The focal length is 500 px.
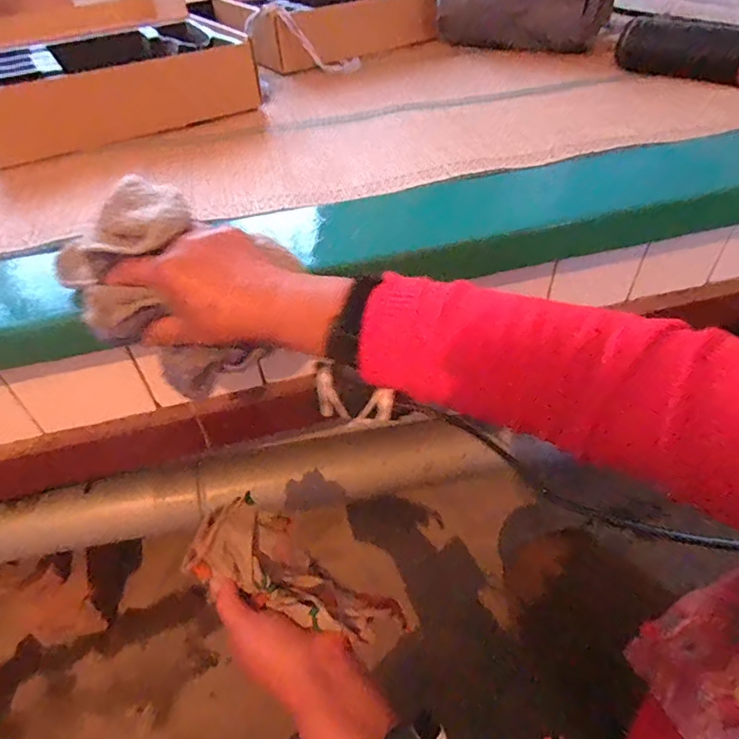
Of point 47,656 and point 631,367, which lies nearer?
point 631,367

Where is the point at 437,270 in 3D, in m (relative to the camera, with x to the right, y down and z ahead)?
(0.061, -0.089, 0.448)

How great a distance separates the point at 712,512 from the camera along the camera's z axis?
26.1 cm

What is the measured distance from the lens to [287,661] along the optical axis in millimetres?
359

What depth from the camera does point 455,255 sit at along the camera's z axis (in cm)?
44.1

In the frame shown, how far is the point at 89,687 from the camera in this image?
803 mm

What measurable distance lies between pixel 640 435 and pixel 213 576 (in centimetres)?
33.1

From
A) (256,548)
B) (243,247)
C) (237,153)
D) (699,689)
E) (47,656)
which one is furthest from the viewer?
(47,656)

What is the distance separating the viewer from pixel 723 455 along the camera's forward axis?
262 millimetres

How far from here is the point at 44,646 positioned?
2.772 feet

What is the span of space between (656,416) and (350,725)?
0.924 feet

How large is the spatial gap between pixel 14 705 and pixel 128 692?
16.8cm

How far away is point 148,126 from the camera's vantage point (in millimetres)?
666

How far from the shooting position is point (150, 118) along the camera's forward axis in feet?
2.168

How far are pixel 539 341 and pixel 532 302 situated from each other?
0.028 m

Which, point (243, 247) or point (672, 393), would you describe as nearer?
point (672, 393)

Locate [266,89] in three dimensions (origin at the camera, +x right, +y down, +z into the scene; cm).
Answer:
(-16.6, -45.2, 80.6)

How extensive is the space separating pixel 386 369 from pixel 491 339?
0.222ft

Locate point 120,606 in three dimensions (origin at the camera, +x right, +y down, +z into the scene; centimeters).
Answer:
(-44.9, 42.7, 90.2)

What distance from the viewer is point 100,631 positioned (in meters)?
0.828

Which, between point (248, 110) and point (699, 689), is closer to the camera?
point (699, 689)

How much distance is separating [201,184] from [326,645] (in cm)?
48.2

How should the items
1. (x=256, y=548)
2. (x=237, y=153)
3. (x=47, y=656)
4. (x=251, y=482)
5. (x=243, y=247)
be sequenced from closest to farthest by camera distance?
(x=243, y=247), (x=256, y=548), (x=237, y=153), (x=251, y=482), (x=47, y=656)
